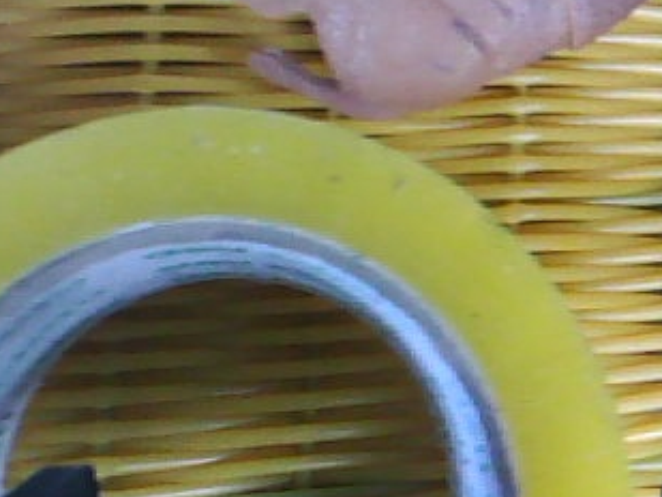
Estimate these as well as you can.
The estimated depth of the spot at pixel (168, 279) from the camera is 15.3 centimeters.
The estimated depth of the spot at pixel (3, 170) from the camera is 13.9 centimeters.
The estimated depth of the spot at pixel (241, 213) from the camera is 14.1 centimeters.
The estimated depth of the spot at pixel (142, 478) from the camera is 18.3 centimeters.
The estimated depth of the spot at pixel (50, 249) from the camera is 13.8 centimeters.
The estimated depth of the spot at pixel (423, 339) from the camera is 14.1 centimeters.
